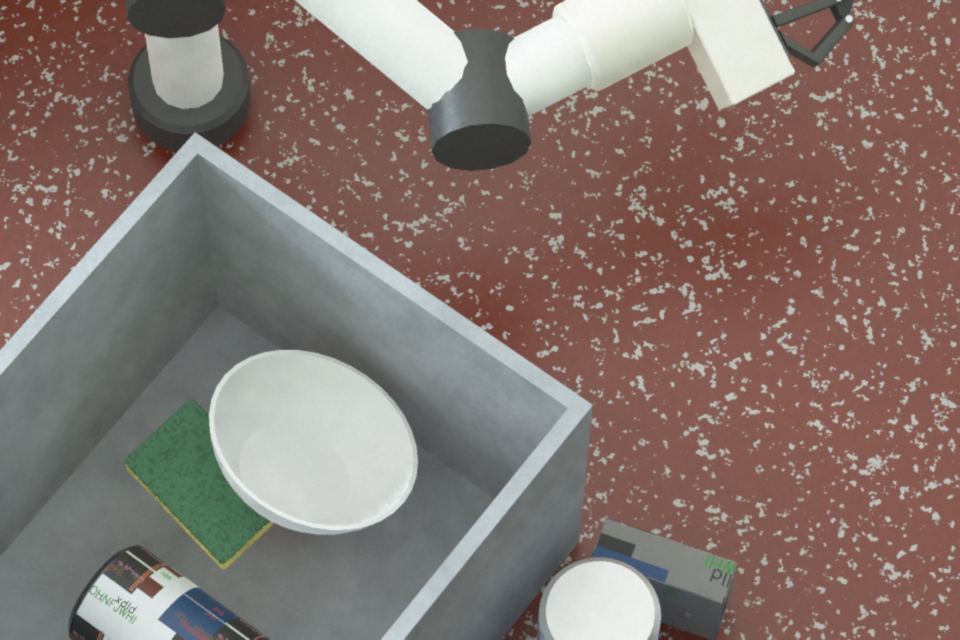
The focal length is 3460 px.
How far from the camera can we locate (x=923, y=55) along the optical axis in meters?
2.390

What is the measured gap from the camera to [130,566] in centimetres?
214.7

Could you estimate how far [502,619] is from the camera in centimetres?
217.4

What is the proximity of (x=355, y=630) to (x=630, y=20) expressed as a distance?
42.4 cm

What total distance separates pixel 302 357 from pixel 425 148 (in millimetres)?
248

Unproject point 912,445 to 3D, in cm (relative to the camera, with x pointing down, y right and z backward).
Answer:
(8.2, 28.3, -226.7)

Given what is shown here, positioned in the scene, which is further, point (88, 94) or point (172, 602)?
point (88, 94)

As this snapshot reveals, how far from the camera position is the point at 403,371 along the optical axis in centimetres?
216.9

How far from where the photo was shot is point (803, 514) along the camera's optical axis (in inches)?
88.41

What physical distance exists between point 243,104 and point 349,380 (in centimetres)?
25.8

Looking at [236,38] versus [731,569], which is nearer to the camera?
[731,569]

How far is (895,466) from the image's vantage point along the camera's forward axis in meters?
2.260

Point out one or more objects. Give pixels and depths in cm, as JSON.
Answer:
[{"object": "sponge", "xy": [196, 485], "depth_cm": 214.7}]

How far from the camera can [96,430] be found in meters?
2.240

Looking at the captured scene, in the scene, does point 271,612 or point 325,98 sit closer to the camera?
point 271,612

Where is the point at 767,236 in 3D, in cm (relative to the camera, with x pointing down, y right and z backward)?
(-5.6, 19.3, -233.0)

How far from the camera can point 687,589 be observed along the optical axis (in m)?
2.149

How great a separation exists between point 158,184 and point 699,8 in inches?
14.19
